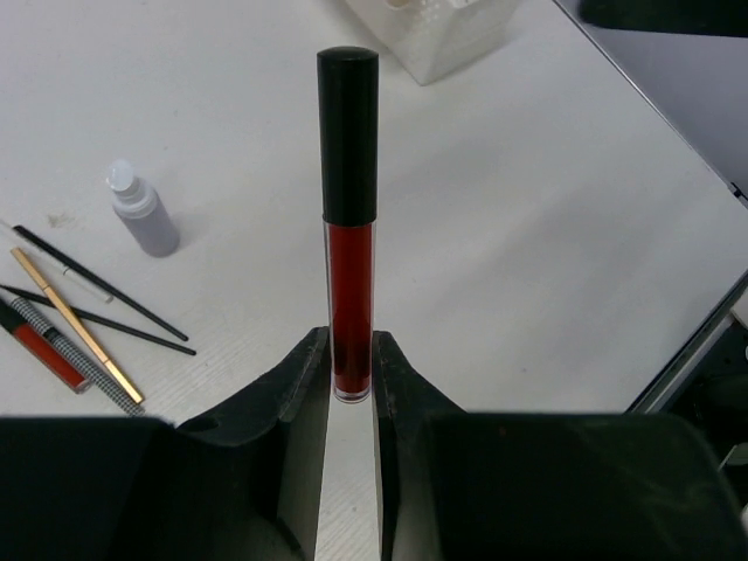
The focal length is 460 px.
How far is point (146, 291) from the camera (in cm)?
36.9
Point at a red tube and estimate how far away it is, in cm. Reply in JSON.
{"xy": [348, 244], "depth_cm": 11.3}
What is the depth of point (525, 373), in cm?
41.7
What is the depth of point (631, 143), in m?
0.531
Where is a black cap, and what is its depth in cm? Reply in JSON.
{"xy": [346, 69], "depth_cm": 9.1}
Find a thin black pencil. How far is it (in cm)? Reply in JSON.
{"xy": [27, 234], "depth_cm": 35.9}
